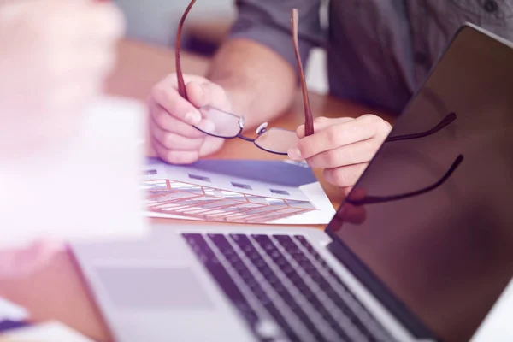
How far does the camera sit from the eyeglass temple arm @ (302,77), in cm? 82.7 cm
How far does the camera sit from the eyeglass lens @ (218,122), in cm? 91.0 cm
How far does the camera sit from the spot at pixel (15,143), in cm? 69.7 cm
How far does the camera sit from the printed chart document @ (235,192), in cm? 82.8 cm
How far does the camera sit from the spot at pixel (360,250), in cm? 73.1 cm
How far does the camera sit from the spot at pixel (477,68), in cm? 70.9 cm
